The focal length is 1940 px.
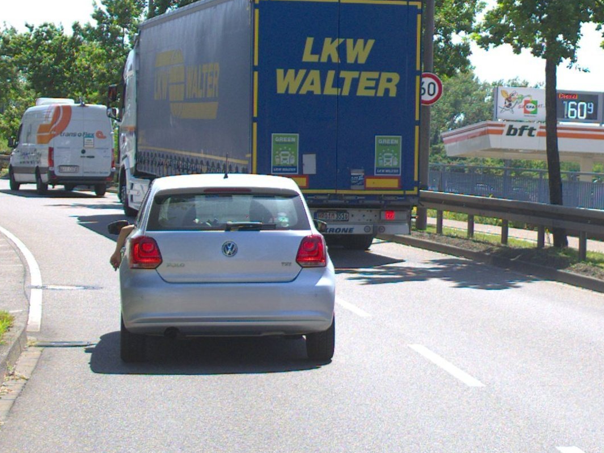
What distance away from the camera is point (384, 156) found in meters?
28.3

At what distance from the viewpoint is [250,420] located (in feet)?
38.7

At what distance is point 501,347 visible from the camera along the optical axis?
16.5 m

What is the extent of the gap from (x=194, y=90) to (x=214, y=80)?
2377 mm

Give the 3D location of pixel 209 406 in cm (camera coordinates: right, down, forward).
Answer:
(-59, 114, 1244)

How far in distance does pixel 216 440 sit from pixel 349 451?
2.95 ft

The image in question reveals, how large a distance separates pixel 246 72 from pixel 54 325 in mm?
11941

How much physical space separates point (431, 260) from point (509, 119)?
104 feet

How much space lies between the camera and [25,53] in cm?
7657

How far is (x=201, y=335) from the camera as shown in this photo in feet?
46.9

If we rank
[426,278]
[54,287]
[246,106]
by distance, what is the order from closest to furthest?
[54,287], [426,278], [246,106]

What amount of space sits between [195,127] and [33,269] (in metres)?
10.3

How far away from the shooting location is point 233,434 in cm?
1109

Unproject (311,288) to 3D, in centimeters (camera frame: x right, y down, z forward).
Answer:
(7, 45, 1438)

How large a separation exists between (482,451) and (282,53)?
1776 centimetres

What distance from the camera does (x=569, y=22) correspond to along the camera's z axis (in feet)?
90.3

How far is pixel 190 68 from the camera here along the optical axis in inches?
1415

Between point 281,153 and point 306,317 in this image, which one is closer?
point 306,317

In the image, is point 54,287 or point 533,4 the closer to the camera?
point 54,287

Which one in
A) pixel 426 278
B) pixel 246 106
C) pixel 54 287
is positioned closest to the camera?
pixel 54 287

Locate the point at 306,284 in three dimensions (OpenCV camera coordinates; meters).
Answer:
(0.03, 0.43, 14.35)

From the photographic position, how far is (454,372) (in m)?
14.5

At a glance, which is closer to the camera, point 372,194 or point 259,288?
point 259,288
